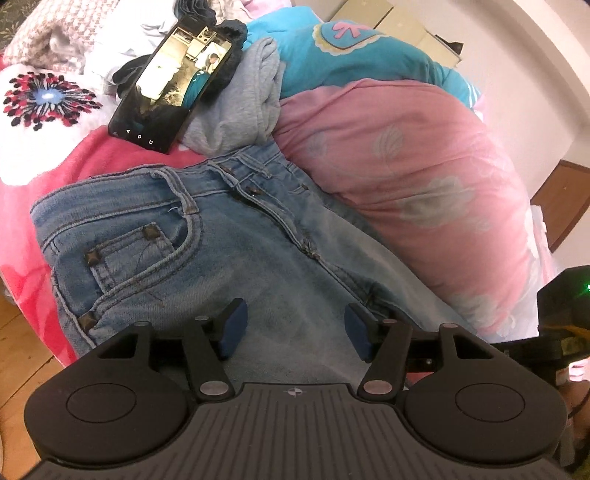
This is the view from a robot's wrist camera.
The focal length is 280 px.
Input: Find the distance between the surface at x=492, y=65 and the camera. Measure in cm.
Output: About 170.7 cm from the camera.
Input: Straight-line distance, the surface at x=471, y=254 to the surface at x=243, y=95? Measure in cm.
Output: Roughly 38.0 cm.
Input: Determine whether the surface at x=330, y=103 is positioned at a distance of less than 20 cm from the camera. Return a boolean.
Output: False
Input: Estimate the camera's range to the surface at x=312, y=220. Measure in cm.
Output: It's 28.1 cm away.
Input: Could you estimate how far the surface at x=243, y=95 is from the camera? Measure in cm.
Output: That's 28.0 cm.
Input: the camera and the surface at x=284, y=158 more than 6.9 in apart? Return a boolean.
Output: True
